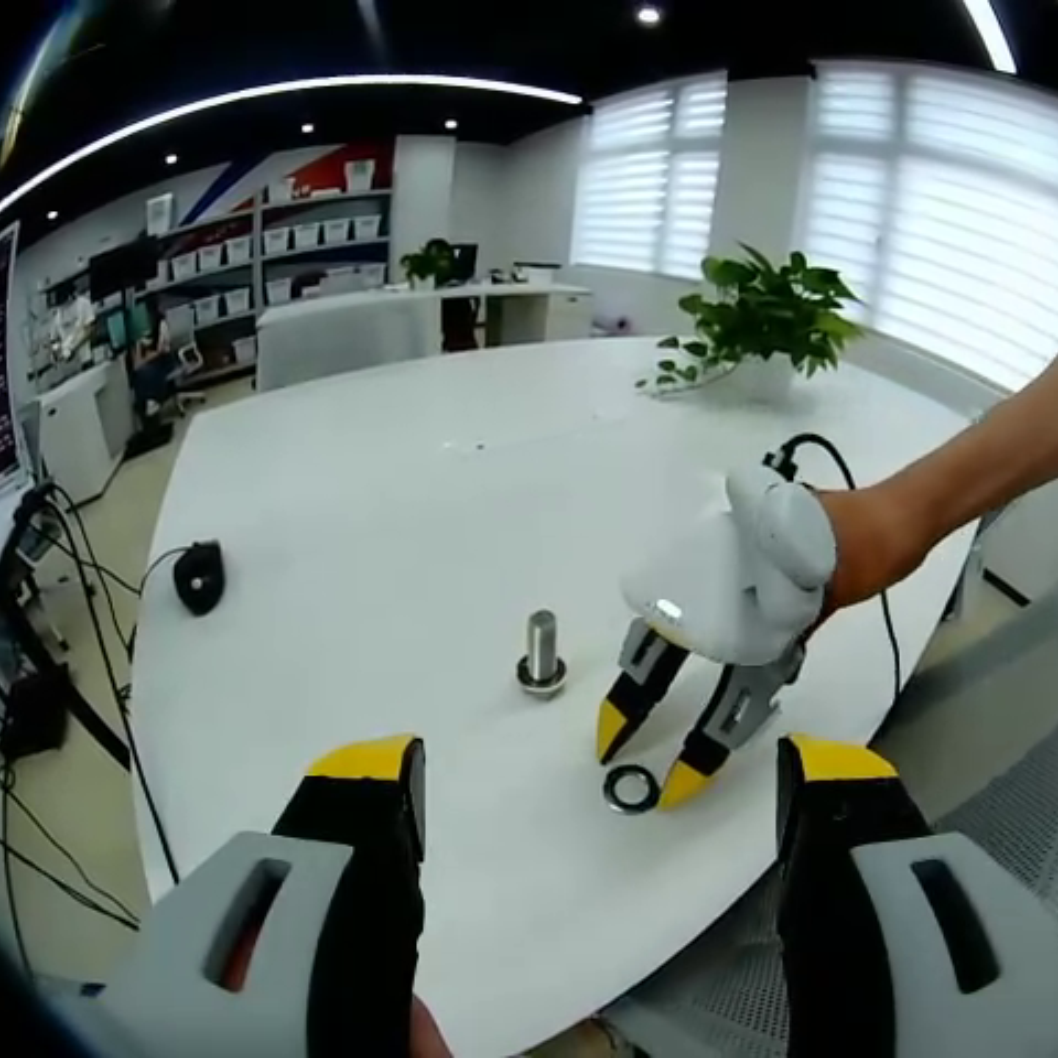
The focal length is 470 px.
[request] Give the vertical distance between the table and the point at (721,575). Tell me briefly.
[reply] Its height is 17.4 centimeters.
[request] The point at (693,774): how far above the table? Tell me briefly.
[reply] It's 4.5 centimeters up.
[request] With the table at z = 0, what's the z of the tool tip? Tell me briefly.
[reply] The tips are 15.8 centimeters up.
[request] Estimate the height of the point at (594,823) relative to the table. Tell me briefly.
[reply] Its height is 0.0 centimeters.
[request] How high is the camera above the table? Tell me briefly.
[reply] It's 27.2 centimeters up.
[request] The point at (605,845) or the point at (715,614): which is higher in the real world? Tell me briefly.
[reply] The point at (715,614) is higher.
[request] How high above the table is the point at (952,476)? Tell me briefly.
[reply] It's 21.0 centimeters up.
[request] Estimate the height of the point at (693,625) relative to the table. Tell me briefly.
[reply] Its height is 15.7 centimeters.
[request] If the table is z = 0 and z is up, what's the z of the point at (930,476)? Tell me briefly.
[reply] Its height is 20.6 centimeters.
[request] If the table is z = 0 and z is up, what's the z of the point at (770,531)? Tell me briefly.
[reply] Its height is 19.9 centimeters.
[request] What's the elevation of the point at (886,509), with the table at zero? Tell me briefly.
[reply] Its height is 18.7 centimeters.
